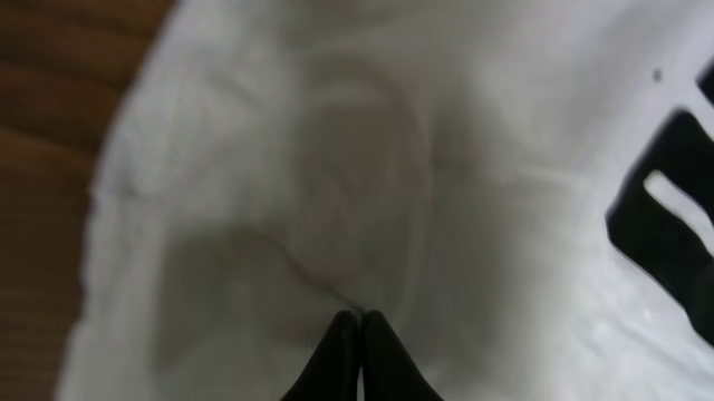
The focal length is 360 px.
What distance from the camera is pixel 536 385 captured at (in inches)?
4.10

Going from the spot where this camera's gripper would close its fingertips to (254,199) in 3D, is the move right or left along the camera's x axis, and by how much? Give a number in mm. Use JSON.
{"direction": "left", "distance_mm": 28}

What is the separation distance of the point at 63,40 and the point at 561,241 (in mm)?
148

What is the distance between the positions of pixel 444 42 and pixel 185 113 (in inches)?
3.00

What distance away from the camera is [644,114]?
11.3 centimetres

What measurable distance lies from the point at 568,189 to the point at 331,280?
0.076 meters

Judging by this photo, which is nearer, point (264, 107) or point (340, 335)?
point (340, 335)

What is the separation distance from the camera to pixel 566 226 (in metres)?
0.108

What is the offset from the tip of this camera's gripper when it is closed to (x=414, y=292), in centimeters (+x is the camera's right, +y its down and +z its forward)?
(1.6, -0.8, 0.6)

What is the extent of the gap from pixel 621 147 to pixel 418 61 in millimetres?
69

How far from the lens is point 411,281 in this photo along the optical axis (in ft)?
0.333

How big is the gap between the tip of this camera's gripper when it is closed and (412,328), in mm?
16

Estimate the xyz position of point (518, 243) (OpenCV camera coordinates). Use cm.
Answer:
(4.6, 1.2, 10.6)

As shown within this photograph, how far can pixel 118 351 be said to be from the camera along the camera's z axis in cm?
9.2

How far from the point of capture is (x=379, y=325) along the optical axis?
3.25 inches

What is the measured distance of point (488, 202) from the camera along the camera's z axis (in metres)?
0.106

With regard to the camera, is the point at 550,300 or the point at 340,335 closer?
the point at 340,335

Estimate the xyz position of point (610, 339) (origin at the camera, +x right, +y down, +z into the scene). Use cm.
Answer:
(7.5, 4.1, 10.8)

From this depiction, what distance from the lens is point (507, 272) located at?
0.105 meters

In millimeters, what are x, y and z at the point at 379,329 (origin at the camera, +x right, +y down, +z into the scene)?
(4, 29, 81)

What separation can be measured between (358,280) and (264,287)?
0.025 m

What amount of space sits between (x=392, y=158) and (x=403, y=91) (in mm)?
20

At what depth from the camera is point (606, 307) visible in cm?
10.8

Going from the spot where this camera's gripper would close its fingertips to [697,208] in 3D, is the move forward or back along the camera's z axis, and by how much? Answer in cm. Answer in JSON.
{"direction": "forward", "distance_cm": 1.8}

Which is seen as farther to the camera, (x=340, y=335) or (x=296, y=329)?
(x=296, y=329)
